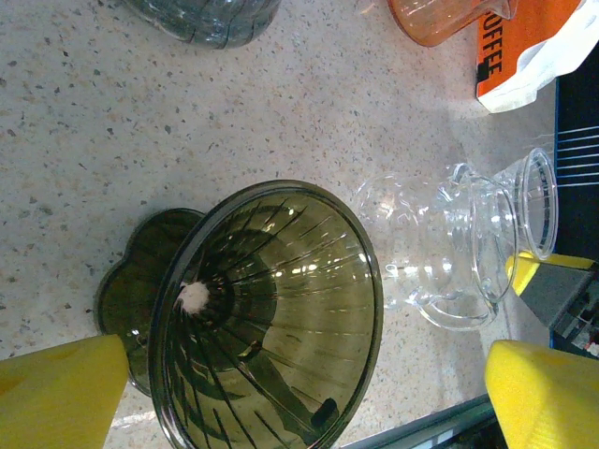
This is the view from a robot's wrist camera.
### I want to know the distance between the gripper fingertips and the dark dripper at pixel <271, 317>. (Unit: millimeters)
I estimate 94 mm.

